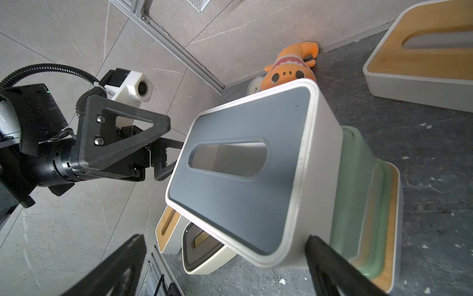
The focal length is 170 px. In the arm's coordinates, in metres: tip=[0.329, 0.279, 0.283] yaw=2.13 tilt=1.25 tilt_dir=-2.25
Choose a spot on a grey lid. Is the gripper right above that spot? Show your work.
Grey lid: pixel (243, 192)
Spot straight below the gripper: (242, 245)
Offset right in the image ≈ 0.001 m
Offset up in the image ≈ 0.032 m
Image right, in the arm's axes = (cos(yaw), sin(yaw)) = (cos(2.13), sin(2.13)) = (-0.531, 0.848)
Image up, in the arm's axes = (-sin(yaw), cos(yaw)) = (-0.848, -0.531)
Move = offset right × image right + offset up × image up = 0.001 × (-0.531, 0.848) + 0.032 × (-0.848, -0.531) = (-0.028, -0.016) m
Target = tip + move = (0.329, 0.279) + (-0.028, -0.016) = (0.301, 0.263) m
Distance to move = √((-0.028)² + (-0.016)²) = 0.032 m
Lined up (within 0.02 m)? 0.032 ≥ 0.02, so no
